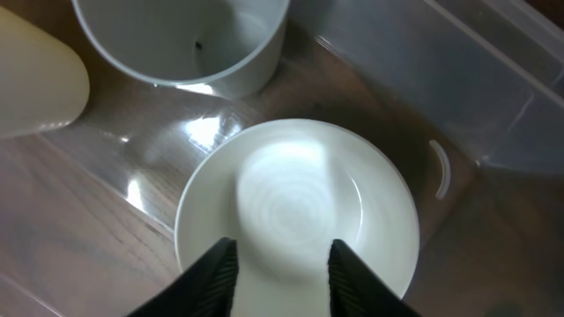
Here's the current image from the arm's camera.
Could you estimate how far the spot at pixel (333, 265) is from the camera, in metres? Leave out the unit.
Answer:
0.090
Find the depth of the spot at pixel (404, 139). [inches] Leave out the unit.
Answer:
7.3
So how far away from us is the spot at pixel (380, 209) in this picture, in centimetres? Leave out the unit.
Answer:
17.0
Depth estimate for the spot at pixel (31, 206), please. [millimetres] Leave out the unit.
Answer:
199
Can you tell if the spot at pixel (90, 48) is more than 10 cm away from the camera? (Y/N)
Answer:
Y
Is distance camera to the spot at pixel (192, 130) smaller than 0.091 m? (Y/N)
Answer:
N
